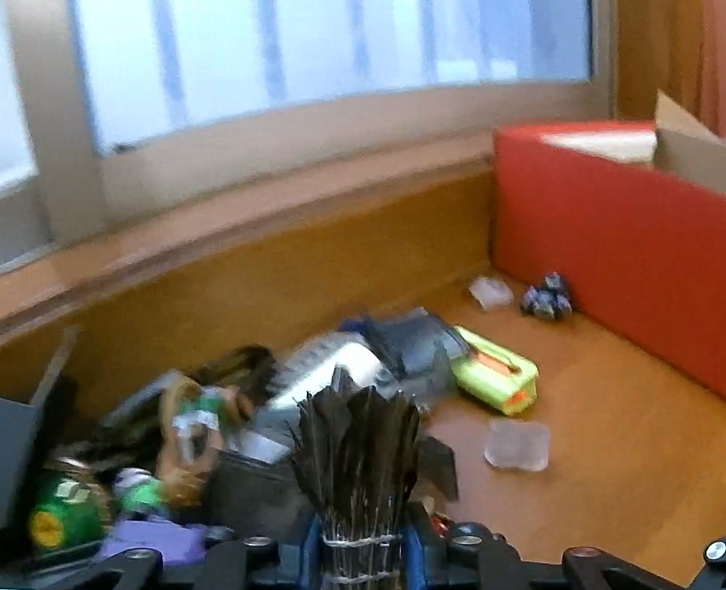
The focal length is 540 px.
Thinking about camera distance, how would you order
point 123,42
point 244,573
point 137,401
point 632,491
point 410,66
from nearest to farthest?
1. point 244,573
2. point 632,491
3. point 137,401
4. point 123,42
5. point 410,66

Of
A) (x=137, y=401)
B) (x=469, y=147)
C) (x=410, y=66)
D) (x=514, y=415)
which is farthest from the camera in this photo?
(x=410, y=66)

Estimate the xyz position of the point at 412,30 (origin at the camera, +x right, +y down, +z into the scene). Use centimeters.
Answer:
(5.0, -27.7, 51.2)

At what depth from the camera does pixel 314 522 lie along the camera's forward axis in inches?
4.82

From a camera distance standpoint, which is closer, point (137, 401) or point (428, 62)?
point (137, 401)

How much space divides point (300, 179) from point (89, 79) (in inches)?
7.17

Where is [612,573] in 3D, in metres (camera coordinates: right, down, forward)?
(0.045, 0.048, 0.080)

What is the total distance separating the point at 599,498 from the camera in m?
0.225

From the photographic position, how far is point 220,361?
300 millimetres

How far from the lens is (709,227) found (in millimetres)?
267

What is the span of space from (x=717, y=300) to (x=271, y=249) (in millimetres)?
272

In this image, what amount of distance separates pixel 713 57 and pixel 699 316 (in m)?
0.669

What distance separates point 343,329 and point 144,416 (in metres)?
0.156

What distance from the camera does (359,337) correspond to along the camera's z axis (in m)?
0.341

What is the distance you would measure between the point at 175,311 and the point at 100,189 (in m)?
0.126

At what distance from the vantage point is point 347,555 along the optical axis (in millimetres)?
123

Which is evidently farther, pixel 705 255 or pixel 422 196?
pixel 422 196

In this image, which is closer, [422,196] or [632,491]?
[632,491]

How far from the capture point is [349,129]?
46.6 centimetres

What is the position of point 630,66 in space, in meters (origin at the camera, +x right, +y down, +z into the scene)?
(0.386, -0.355, 0.680)

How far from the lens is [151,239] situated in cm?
31.6

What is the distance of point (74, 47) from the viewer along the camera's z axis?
0.302m

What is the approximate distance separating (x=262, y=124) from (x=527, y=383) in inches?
11.22
